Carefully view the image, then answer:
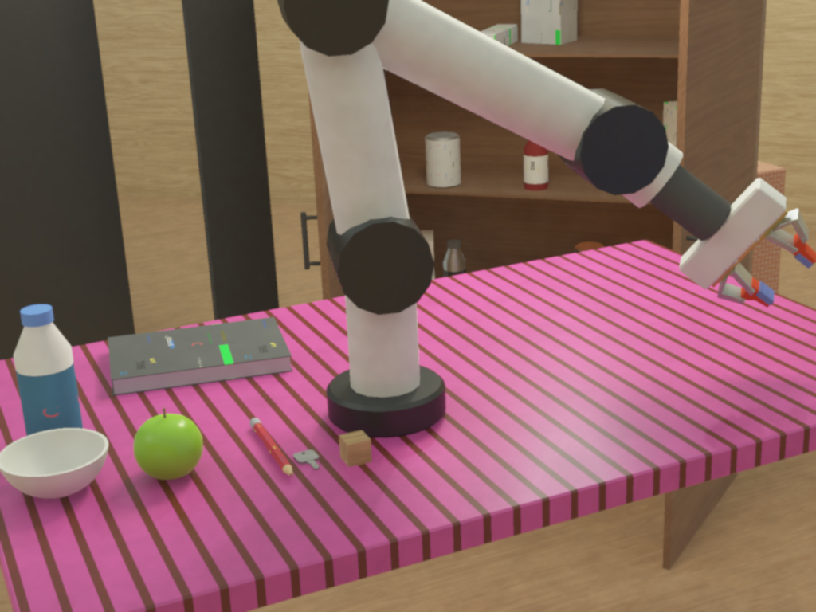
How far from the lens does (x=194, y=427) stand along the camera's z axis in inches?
45.19

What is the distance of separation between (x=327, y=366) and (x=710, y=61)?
0.993m

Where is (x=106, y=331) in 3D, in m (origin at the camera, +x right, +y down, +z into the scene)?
(-0.805, 0.069, 3.243)

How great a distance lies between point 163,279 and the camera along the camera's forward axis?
13.249 ft

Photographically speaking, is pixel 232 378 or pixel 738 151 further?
pixel 738 151

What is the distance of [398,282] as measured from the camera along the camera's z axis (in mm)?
1175

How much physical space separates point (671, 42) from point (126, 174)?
3161mm

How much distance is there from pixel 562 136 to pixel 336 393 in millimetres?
348

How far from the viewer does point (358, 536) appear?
104.1cm

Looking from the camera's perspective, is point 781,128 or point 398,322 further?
point 781,128

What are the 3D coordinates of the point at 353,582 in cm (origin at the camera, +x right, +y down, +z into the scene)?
(-10.1, 51.4, 225.4)

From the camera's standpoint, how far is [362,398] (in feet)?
4.029

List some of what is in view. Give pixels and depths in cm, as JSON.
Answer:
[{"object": "key", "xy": [307, 458], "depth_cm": 117.8}, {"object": "bottle", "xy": [45, 374], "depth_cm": 118.6}]

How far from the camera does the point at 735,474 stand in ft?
8.415

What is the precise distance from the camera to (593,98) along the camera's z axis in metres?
1.240

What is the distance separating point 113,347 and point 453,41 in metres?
0.571

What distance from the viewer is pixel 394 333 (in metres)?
1.209

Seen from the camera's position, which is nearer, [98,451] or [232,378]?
[98,451]
